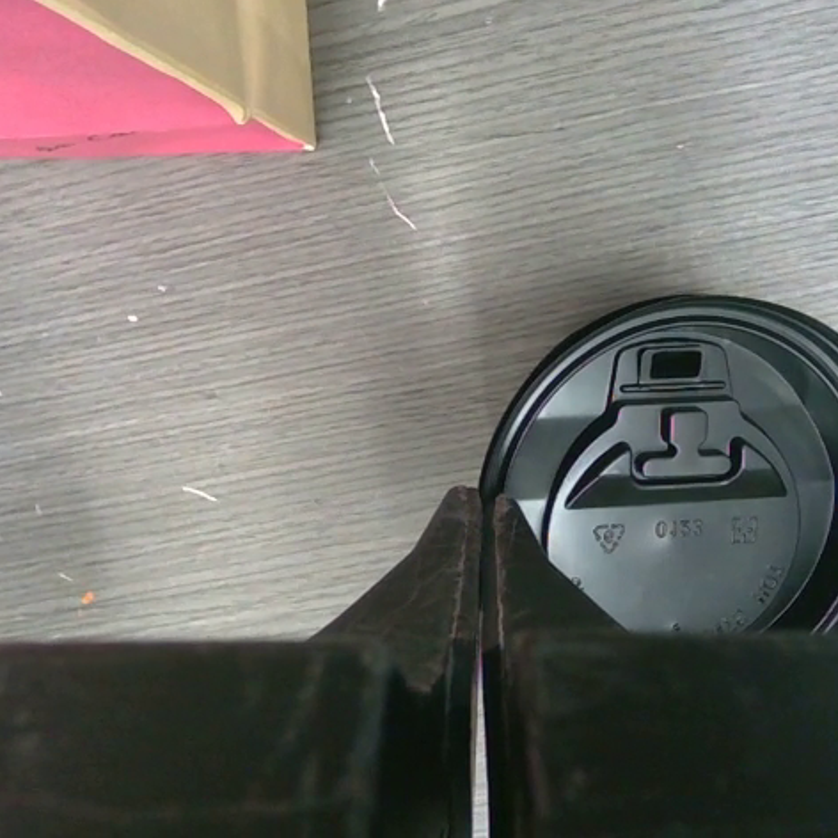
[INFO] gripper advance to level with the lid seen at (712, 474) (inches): 0.5
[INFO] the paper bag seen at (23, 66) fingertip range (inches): 4.0
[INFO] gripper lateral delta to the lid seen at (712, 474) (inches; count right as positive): 1.9
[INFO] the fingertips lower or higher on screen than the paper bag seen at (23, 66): lower
